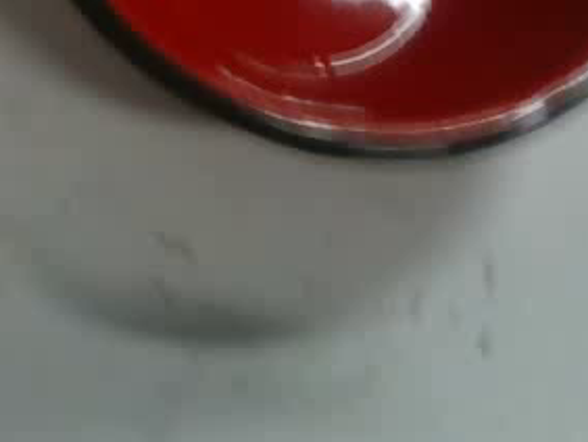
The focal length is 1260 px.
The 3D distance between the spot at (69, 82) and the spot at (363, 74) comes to 7 centimetres.
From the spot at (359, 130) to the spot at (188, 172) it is 7 centimetres.
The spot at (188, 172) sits 30 centimetres from the camera.
